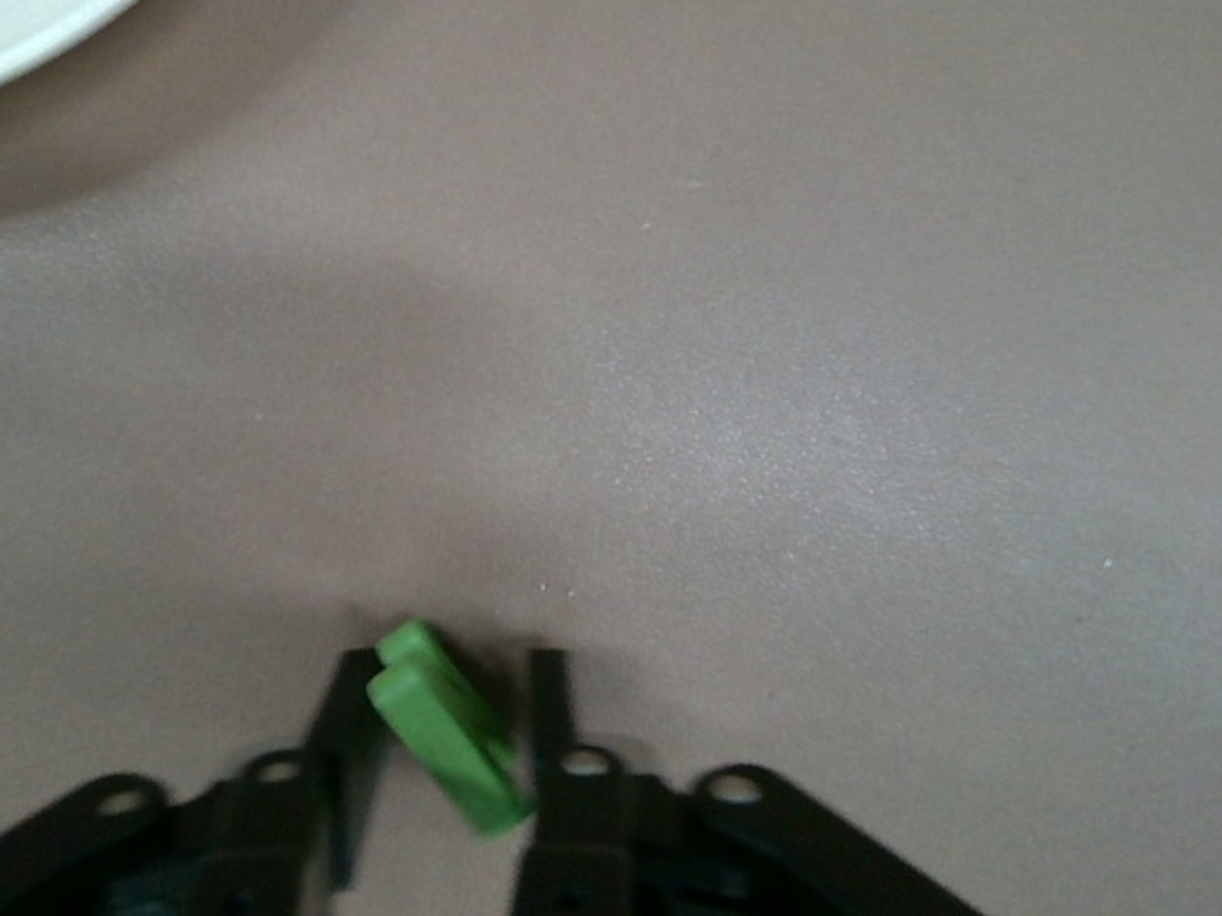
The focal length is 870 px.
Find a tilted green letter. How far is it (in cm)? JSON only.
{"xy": [452, 740], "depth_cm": 13.7}
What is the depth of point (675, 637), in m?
0.16
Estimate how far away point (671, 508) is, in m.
0.16
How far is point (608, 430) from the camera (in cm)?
16.2
